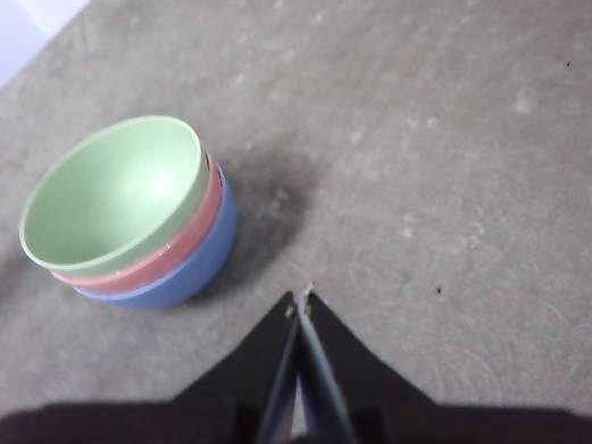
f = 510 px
From where the picture was taken, the blue bowl near (207,257) is about 0.395m away.
The distance from the camera to the surface at (236,127) is 0.550m.
Relative to the camera, the surface at (345,0) is deeper than the surface at (407,269) by 0.227m.
Judging by eye, the surface at (508,72) is 0.456m from the camera.
The camera sees the surface at (86,224) at a depth of 0.445m.
The Euclidean distance from the surface at (102,233) to the blue bowl near (207,257) measures 0.119m.
Of the surface at (407,275) and the surface at (102,233), the one with the larger depth is the surface at (102,233).
